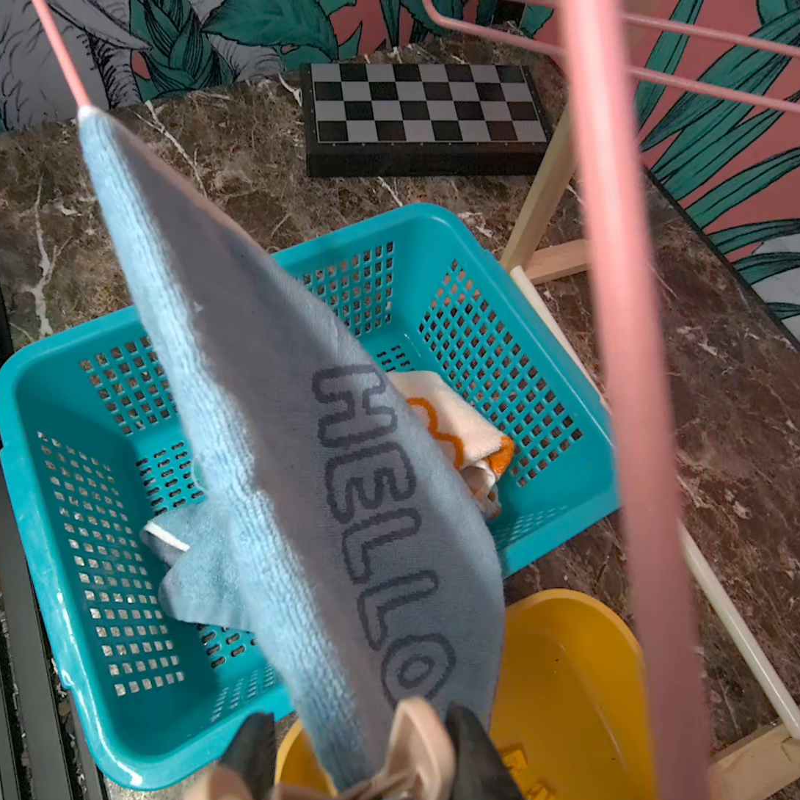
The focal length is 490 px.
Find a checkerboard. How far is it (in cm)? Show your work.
Location: (393, 117)
Edges: (306, 120), (545, 117)
Apparent size = √((545 - 306)² + (120 - 117)²) = 239 px
Physical size ≈ 26.9 cm
Distance = focal length · physical size / apparent size = 490 · 26.9 / 239 = 55.2 cm
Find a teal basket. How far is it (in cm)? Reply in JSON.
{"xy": [164, 680], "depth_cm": 30.3}
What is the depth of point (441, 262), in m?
0.396
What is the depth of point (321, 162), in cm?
52.3
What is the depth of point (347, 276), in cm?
39.2
